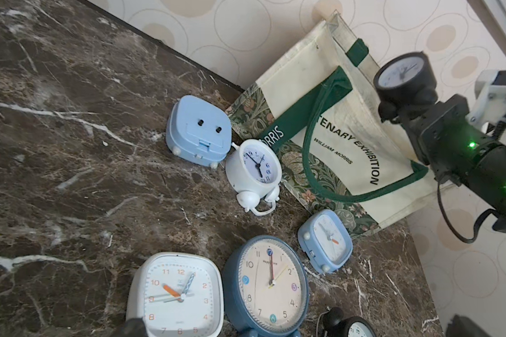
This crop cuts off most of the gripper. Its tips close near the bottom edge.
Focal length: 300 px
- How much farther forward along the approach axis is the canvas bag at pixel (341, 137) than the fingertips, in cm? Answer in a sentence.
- The gripper's remaining advance to be level with the canvas bag at pixel (341, 137) is 36.2 cm.
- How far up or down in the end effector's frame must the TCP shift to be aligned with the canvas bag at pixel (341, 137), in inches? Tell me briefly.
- It's 3.3 in down in the gripper's frame.
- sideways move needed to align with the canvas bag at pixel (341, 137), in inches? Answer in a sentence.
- I need to move sideways to line up with the canvas bag at pixel (341, 137), and the move is 2.7 in to the right.
